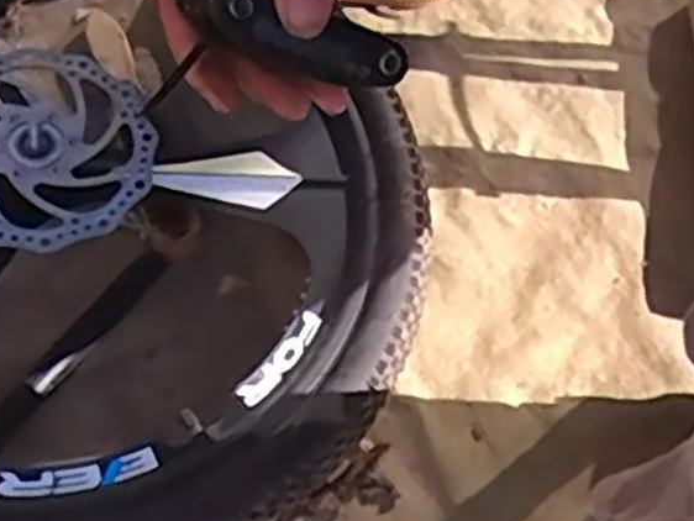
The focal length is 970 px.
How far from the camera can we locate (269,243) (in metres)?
0.76

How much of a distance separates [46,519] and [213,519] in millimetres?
91

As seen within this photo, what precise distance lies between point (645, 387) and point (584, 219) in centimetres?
13.1

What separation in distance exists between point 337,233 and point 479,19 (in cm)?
27.7

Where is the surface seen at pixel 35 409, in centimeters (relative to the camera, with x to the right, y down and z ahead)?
(-22.1, 10.5, 68.4)

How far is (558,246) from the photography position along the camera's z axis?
2.459 feet

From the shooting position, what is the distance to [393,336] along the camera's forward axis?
63.8 centimetres

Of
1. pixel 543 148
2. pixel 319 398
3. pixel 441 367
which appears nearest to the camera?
pixel 319 398

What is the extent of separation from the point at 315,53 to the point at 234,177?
1.050 feet

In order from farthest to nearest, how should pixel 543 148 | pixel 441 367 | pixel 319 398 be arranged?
pixel 543 148 → pixel 441 367 → pixel 319 398

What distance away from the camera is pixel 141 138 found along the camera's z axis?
2.077ft

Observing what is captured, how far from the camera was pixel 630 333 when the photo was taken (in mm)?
728

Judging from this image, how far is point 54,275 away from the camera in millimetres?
709

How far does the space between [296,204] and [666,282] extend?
0.923 ft

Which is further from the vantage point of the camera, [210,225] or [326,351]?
[210,225]

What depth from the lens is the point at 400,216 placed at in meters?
0.68

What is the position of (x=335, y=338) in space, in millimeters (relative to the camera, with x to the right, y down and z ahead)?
(-8, 50, 641)

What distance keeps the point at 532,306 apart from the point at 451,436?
0.401ft

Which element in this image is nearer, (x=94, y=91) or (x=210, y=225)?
(x=94, y=91)

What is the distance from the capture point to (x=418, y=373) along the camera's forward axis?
0.72 meters

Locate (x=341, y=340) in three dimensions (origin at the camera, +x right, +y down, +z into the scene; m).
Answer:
(-0.004, 0.051, 0.643)

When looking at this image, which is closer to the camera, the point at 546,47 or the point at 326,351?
the point at 326,351

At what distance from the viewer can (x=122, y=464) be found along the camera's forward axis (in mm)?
569
